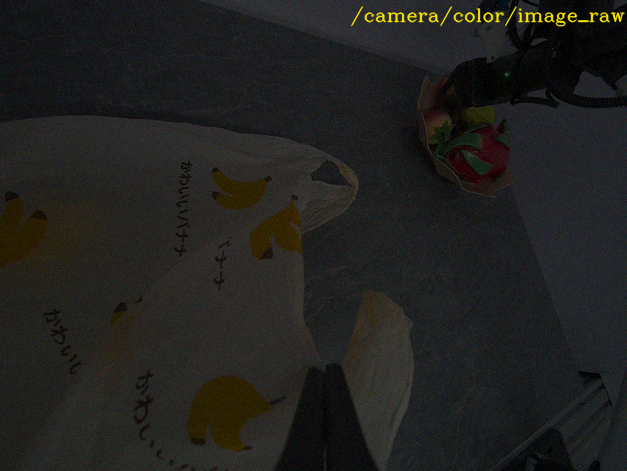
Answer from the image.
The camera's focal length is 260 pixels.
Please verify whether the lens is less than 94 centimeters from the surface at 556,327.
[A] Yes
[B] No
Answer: A
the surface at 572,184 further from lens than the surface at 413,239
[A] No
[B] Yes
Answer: B
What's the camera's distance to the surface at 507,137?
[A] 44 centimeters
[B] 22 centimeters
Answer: A
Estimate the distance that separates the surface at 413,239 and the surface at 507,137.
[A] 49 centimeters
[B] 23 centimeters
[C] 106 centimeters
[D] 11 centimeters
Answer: B
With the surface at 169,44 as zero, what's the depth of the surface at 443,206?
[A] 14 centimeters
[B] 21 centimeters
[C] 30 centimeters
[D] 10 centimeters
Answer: A
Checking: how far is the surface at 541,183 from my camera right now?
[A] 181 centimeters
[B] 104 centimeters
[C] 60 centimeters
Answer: C
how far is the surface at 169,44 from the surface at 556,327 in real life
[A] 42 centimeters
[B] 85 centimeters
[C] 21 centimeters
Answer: B
